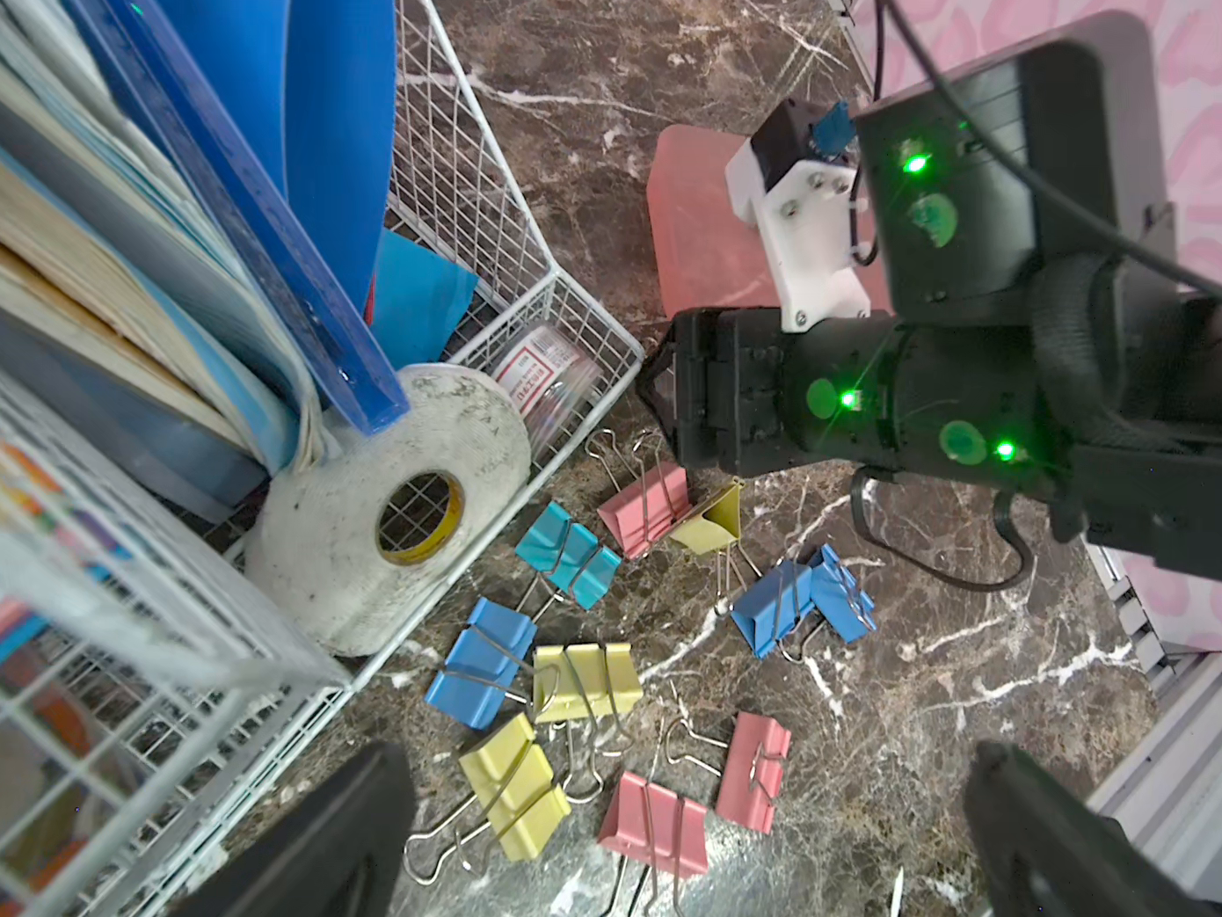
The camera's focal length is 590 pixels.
Q: If this photo were turned upside down, which would then appear higher in it: the pink clip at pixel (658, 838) or the tape roll?
A: the pink clip
Q: To slide the tape roll away from the pink clip, which way should I push it, right or left, from the camera's view?
A: left
Q: Using only one horizontal arrow key, which one, right or left, walks a crosshair from the pink clip onto the tape roll?
A: left
